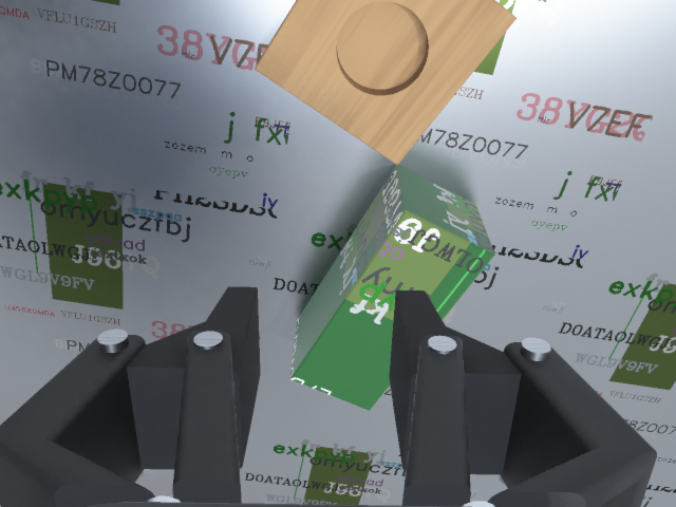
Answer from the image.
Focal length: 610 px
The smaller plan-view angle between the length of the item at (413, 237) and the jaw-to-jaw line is 63°.
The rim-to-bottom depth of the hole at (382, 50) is 1 cm.
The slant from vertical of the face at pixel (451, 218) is 0°.
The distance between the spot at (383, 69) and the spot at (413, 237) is 8 cm.
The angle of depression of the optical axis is 58°.
